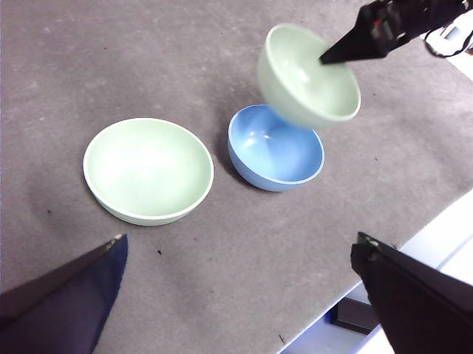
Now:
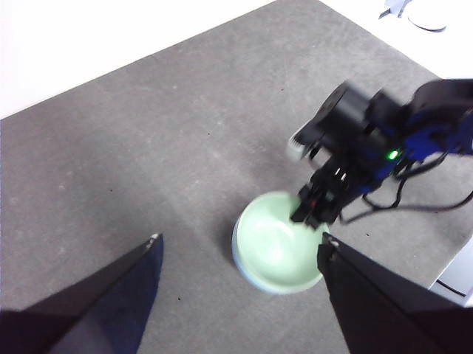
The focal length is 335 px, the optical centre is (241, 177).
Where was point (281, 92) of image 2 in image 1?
[300, 24]
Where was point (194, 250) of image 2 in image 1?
[193, 125]
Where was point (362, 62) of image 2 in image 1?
hidden
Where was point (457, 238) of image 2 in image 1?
[461, 185]
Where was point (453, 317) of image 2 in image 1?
on the gripper
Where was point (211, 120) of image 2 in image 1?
[225, 24]
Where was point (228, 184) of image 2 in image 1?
[237, 81]
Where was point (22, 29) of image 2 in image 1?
out of view
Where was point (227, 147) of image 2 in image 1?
[240, 50]
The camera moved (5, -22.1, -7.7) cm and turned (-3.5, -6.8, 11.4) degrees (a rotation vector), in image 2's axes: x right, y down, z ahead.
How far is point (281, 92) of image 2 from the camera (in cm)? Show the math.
Same point in image 1: (300, 24)
Lens distortion: small
Without the rotation = (300, 24) rotated by (3.5, 6.8, -11.4) degrees = (309, -19)
Parallax in y = -19 - 92 = -111 px
Pixels from centre = -19 - 177 = -196 px
Depth = (focal length * move down - pixels from centre * move ahead) / parallax = (335 * (-22.1) - (-196) * (-7.7)) / (-111) = (-7403.5 - 1509.2) / (-111) = -8912.7 / (-111) = 80.3 cm
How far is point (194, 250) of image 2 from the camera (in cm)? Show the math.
Same point in image 1: (193, 125)
Lens distortion: small
Without the rotation = (193, 125) rotated by (3.5, 6.8, -11.4) degrees = (221, 111)
Parallax in y = 111 - 250 = -139 px
Pixels from centre = 111 - 177 = -66 px
Depth = (focal length * move down - pixels from centre * move ahead) / parallax = (335 * (-22.1) - (-66) * (-7.7)) / (-139) = (-7403.5 - 508.2) / (-139) = -7911.7 / (-139) = 56.9 cm
